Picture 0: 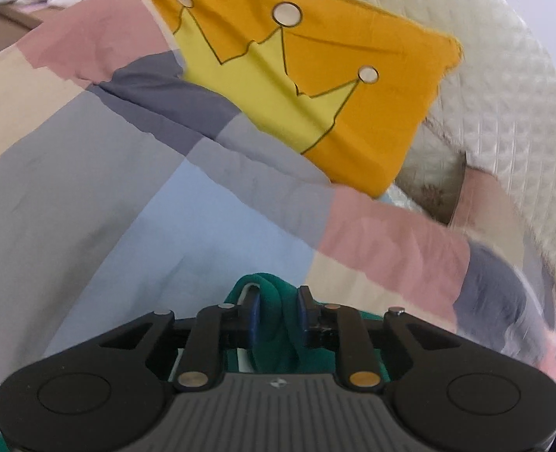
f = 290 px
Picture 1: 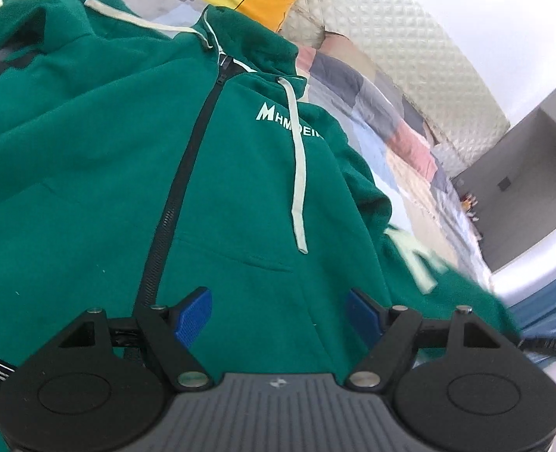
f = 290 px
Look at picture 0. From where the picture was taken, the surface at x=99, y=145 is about 10 inches away.
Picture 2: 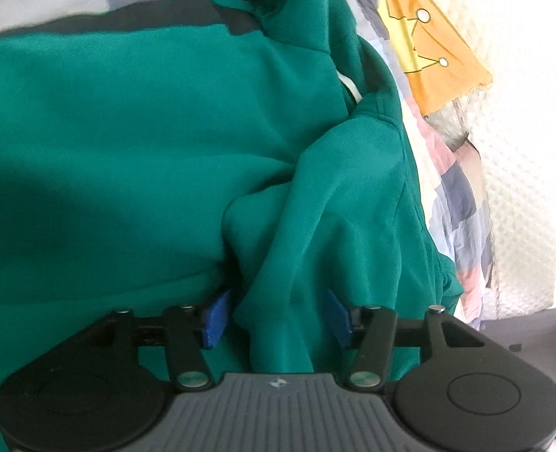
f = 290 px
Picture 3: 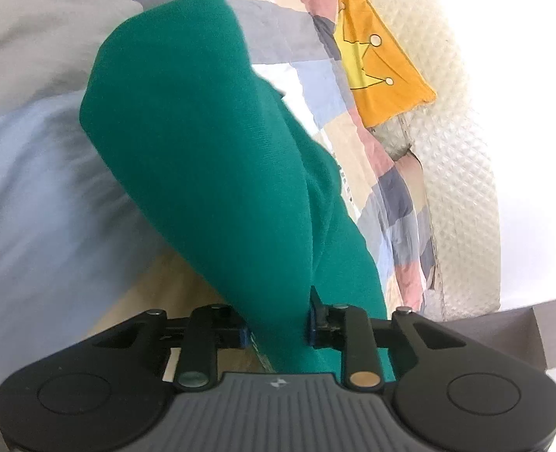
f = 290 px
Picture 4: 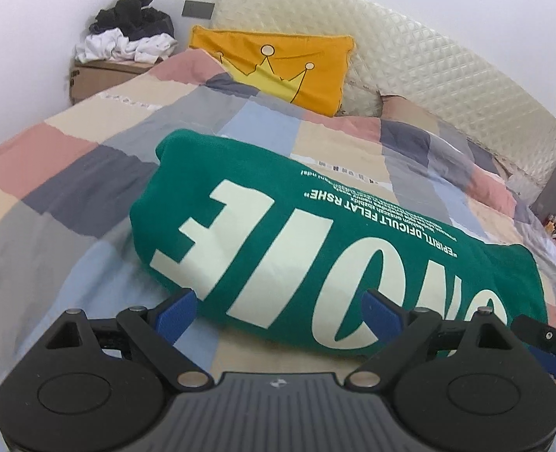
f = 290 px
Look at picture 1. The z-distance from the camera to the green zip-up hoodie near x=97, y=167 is 8 inches.
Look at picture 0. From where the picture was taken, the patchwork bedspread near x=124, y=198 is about 9 inches away.
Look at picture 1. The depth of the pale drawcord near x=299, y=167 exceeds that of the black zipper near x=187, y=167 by 4 inches.
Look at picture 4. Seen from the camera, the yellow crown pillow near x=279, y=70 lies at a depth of 37 inches.
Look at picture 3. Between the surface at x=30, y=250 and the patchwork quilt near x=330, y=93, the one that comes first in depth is the surface at x=30, y=250.
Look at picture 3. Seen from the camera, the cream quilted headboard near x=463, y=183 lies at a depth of 45 inches.
